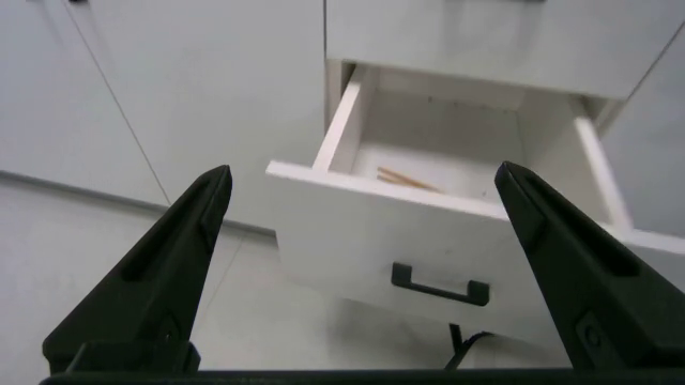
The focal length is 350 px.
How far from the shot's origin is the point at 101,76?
58.2 cm

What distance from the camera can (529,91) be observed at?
635 mm

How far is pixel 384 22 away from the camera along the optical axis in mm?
422

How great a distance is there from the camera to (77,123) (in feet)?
2.216

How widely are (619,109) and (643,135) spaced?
53 mm

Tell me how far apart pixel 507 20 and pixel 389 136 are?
10.80 inches

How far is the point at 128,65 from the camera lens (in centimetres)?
55.4

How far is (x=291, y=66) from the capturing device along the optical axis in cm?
48.9

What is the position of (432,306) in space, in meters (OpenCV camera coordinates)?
(0.107, 0.126, 0.411)

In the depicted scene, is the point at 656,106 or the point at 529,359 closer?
the point at 656,106

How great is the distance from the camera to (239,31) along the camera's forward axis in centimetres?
47.1

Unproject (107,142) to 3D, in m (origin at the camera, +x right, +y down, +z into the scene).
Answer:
(-0.477, -0.118, 0.695)

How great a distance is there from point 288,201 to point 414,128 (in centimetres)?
38.6

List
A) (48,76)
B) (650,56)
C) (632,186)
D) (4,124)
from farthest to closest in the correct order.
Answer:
(4,124), (48,76), (632,186), (650,56)

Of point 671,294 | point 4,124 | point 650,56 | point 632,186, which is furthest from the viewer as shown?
point 4,124

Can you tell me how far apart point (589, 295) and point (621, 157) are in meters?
0.519

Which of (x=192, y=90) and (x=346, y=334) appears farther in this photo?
(x=346, y=334)

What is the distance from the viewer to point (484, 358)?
26.64 inches

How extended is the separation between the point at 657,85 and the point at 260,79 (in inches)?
19.98

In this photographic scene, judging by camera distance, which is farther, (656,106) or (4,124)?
(4,124)

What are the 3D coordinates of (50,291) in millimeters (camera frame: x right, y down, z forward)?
(-662, 205, 777)

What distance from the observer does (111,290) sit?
7.5cm

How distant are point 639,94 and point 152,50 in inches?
26.30
